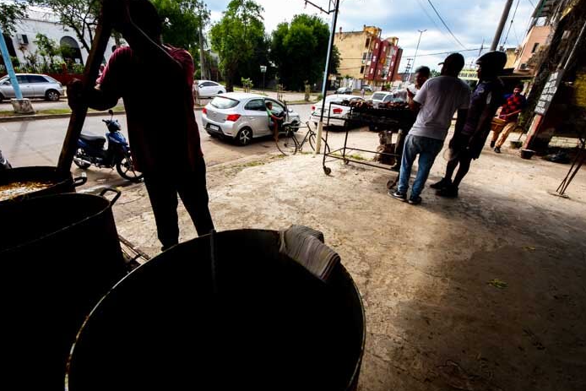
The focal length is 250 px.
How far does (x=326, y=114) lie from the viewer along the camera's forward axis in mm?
12713

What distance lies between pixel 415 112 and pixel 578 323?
3.21 metres

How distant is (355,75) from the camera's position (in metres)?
52.6

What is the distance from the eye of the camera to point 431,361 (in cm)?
177

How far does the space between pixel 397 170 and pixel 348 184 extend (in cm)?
138

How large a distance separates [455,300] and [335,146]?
7.54m

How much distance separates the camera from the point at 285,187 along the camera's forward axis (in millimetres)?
4448

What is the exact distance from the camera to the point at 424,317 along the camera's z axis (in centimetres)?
211

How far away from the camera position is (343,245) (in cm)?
296

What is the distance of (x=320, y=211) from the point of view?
12.1 ft

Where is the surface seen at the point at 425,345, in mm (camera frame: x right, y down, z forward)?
(940, 1070, 1875)

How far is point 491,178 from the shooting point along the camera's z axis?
577 cm

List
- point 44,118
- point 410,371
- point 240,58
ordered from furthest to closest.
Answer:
1. point 240,58
2. point 44,118
3. point 410,371

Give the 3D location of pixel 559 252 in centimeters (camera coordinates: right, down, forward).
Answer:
(308, 65, 314)

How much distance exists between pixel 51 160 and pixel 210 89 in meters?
17.8

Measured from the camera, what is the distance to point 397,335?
194 centimetres

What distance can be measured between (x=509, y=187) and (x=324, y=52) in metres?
38.6

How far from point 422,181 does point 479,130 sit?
3.73 feet

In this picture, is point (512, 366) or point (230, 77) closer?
point (512, 366)

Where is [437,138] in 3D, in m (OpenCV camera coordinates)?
(2.01, -0.80, 3.67)

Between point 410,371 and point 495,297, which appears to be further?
point 495,297

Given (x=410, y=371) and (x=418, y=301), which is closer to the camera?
(x=410, y=371)

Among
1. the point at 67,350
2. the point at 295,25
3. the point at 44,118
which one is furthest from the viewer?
the point at 295,25
